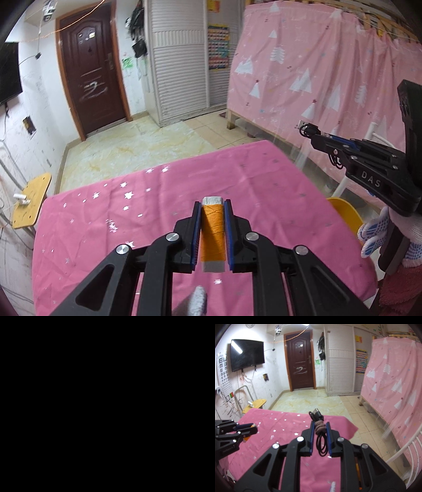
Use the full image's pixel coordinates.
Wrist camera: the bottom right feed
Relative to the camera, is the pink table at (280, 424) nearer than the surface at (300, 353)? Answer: Yes.
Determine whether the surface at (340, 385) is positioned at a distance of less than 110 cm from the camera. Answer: No.
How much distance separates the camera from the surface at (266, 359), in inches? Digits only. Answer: 55.4
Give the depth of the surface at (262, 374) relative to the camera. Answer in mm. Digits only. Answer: 1365
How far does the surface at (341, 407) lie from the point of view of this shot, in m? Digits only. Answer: 1.673
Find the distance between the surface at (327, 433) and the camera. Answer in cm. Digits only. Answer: 9.2
